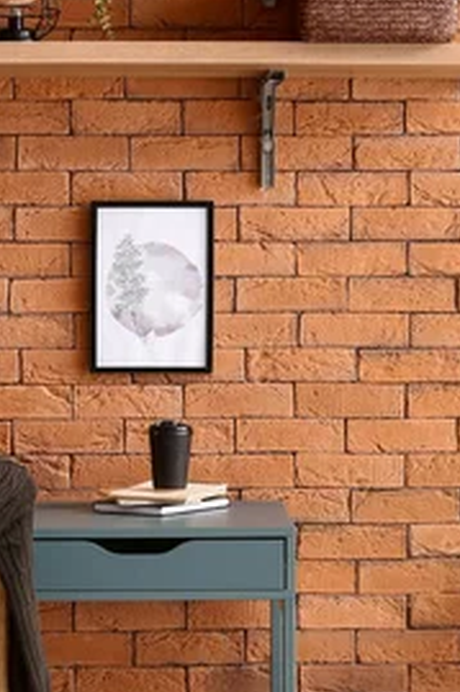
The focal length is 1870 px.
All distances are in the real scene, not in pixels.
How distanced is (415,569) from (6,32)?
1.38 m

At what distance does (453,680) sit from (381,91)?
4.05 ft

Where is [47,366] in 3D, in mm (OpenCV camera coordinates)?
(-379, 43, 3882)

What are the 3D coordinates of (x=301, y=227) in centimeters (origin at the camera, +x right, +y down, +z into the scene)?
(15, -25, 389)

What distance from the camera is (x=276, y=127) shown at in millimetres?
3885

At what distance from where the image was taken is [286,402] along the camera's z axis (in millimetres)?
3889

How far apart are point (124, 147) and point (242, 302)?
0.40 metres

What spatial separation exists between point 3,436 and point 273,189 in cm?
76

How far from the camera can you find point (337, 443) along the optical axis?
153 inches

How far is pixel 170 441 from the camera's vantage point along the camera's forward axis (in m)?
3.60

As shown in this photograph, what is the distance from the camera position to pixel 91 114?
12.7 ft

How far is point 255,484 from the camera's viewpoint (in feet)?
12.7

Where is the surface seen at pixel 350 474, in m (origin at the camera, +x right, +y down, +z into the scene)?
(0.25, 0.27, 3.89)

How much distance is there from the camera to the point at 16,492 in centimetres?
299

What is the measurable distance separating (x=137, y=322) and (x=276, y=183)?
0.41 metres

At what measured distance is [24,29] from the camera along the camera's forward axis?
12.1 ft

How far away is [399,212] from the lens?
3.90 metres

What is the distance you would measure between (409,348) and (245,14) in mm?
773
